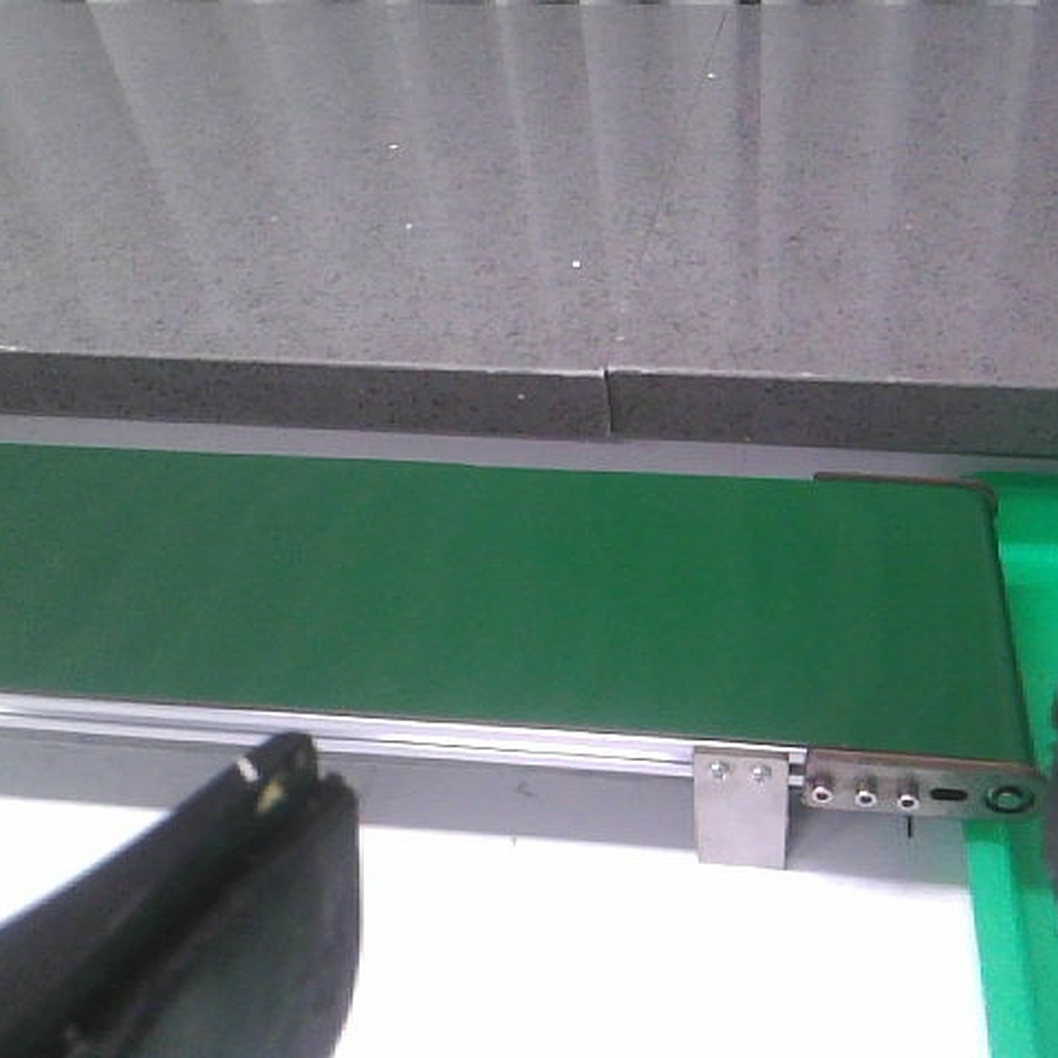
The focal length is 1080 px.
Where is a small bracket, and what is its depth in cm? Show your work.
Location: (741, 807)
Opposite edges: (695, 805), (787, 810)
Size in pixels = √((787 − 695)² + (810 − 805)²) = 92 px
Real size ≈ 3.3 cm
Distance = focal length × real size / size in pixels = 1080 × 3.3 / 92 = 38.7 cm
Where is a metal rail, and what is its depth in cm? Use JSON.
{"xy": [413, 728], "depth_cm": 39.1}
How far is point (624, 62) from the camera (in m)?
0.903
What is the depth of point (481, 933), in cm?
40.3
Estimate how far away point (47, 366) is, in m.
0.563
